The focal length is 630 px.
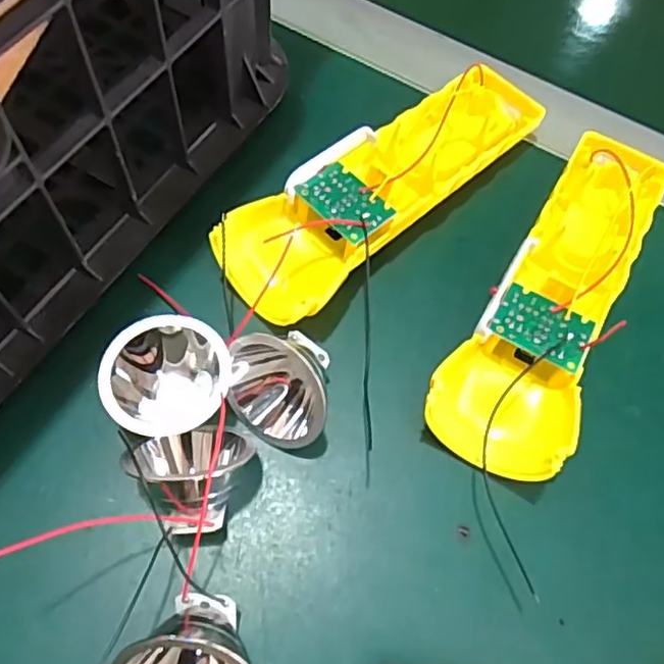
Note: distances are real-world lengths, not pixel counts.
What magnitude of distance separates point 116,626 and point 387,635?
92mm

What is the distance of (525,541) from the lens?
23.1 cm

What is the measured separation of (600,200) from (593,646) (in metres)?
0.181

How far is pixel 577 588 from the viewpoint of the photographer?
0.737 feet

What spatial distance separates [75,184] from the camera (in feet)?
0.909

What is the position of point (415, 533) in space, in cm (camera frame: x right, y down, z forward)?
(3.1, 7.4, 23.1)

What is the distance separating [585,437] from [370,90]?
199 mm

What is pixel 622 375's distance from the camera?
0.853 ft

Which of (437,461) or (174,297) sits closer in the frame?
(437,461)

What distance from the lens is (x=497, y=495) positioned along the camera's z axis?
23.6 centimetres

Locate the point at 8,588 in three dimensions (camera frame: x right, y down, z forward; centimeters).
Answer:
(-11.0, 8.7, 21.5)

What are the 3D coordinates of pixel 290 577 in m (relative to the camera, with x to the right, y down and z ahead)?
(-0.015, 0.086, 0.222)

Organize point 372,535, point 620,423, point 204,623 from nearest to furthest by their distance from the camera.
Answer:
point 204,623, point 372,535, point 620,423

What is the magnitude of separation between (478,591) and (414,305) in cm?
11.3

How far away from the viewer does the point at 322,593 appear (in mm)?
220

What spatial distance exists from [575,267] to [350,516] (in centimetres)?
13.8

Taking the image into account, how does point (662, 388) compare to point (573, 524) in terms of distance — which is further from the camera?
point (662, 388)

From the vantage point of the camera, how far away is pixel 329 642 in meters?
0.213

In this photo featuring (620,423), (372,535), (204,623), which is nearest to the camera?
(204,623)

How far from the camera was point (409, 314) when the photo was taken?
26.6 centimetres

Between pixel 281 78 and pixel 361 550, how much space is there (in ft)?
0.718

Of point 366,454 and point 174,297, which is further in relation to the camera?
point 174,297

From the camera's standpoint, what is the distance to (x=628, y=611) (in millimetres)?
222
